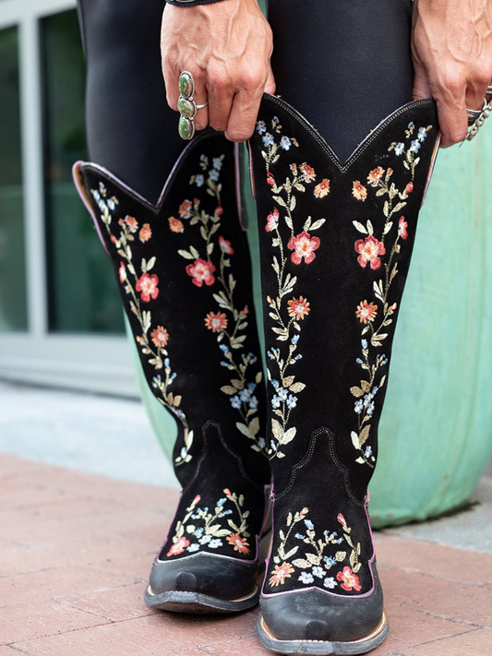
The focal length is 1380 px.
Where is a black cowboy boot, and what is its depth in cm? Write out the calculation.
Position in the image: (196, 367)
Endpoints: (185, 149), (225, 611)
Apparent size = sqrt((225 - 185)**2 + (611 - 149)**2) = 464 px
Real size ~ 40.6 cm
Distance = focal length * real size / apparent size = 1380 * 40.6 / 464 = 120.8 cm
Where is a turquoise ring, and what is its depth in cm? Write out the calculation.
Position in the image: (187, 105)
Endpoints: (187, 71), (187, 139)
Apparent size = 139 - 71 = 68 px
Real size ~ 5.3 cm
Distance = focal length * real size / apparent size = 1380 * 5.3 / 68 = 107.6 cm
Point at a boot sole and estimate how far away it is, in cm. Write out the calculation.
Position in the image: (198, 602)
Endpoints: (145, 601), (257, 602)
Apparent size = sqrt((257 - 145)**2 + (602 - 601)**2) = 112 px
Real size ~ 9.1 cm
Distance = focal length * real size / apparent size = 1380 * 9.1 / 112 = 112.1 cm
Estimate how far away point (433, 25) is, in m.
1.086
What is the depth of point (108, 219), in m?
1.217
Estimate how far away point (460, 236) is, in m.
1.399
